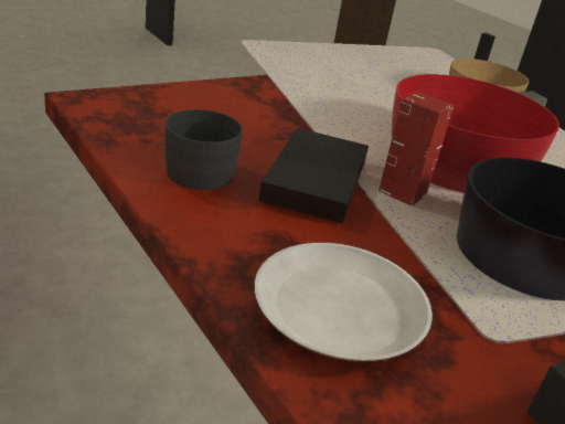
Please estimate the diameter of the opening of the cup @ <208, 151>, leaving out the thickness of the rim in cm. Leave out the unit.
6.9
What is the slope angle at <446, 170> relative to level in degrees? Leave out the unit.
77
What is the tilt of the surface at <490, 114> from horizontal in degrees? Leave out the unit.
80
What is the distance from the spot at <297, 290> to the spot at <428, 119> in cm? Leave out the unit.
21.1
